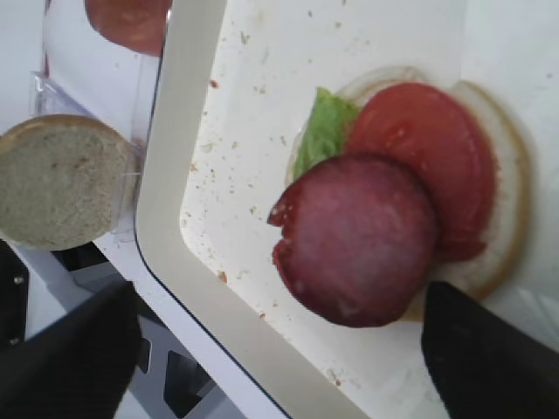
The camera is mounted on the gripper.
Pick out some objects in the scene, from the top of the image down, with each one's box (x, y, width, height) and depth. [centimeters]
white tray: [137, 0, 422, 419], 20.5 cm
red salami slice: [85, 0, 86, 57], 21.3 cm
clear plastic container: [30, 0, 130, 242], 30.0 cm
bread slice: [286, 66, 244, 254], 13.5 cm
red tomato slice: [346, 83, 149, 178], 13.3 cm
green lettuce leaf: [293, 87, 67, 92], 15.1 cm
bread slice: [0, 115, 133, 136], 23.5 cm
red salami slice: [268, 155, 170, 172], 13.6 cm

